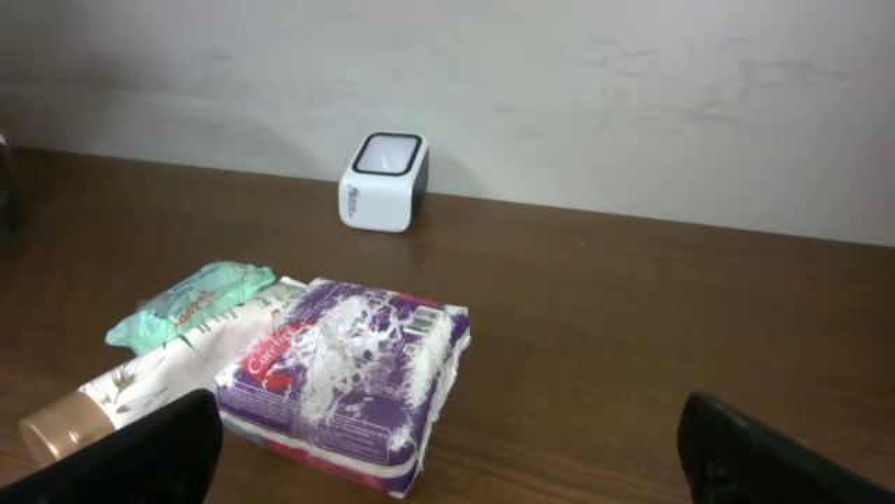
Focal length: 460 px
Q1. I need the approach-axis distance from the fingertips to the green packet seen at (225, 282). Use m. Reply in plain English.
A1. About 0.253 m.

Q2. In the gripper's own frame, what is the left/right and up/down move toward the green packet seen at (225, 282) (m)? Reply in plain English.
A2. It's 0.180 m left and 0.106 m down in the gripper's frame.

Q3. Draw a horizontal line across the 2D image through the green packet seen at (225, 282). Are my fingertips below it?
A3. Yes.

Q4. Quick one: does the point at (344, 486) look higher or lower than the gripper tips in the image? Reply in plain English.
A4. The point at (344, 486) is lower in the image.

